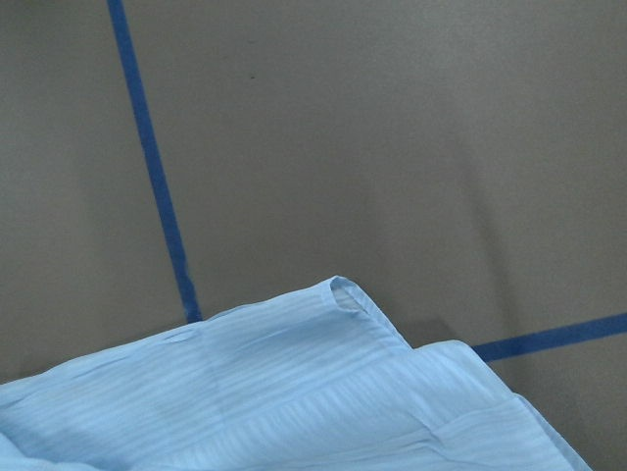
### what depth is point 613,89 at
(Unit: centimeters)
approximately 23.3 centimeters

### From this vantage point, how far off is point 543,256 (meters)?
approximately 0.234 meters

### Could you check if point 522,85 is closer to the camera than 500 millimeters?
yes

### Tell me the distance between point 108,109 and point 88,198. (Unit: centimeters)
approximately 5.7 centimeters

